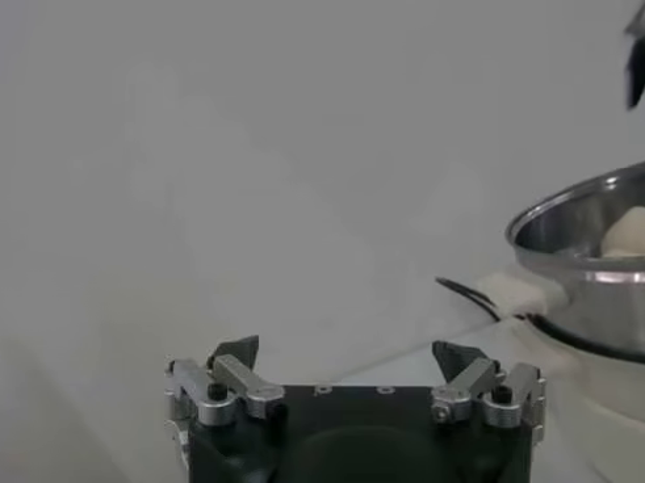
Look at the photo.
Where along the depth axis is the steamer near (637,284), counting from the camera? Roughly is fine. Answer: About 26cm.
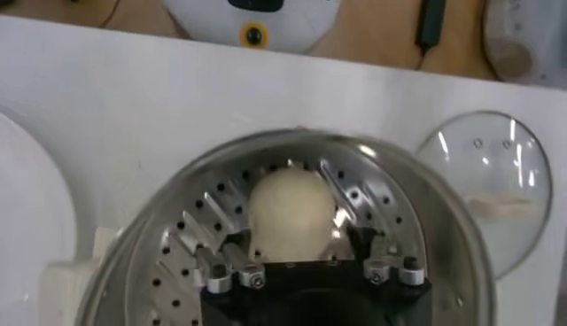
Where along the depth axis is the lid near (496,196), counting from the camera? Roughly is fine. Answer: About 47cm.
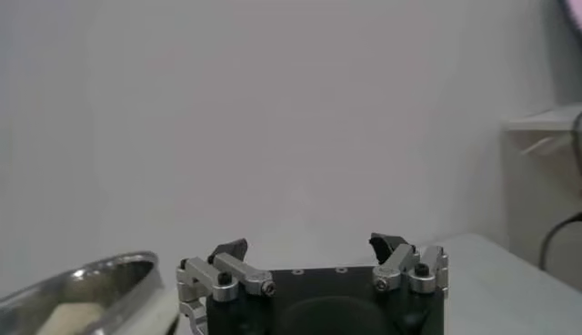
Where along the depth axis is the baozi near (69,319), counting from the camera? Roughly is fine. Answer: About 37cm.
